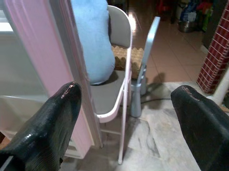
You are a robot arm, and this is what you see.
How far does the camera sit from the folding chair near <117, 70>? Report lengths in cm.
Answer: The camera is 84.3 cm from the folding chair near <117, 70>.
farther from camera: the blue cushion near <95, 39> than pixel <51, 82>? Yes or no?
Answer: Yes
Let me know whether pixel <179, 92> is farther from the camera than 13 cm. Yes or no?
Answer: No
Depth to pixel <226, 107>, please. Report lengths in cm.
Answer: Around 103.0 cm.
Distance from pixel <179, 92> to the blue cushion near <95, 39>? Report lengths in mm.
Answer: About 633 mm, straight-line.
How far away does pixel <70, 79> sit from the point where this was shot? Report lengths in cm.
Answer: About 38.5 cm from the camera.
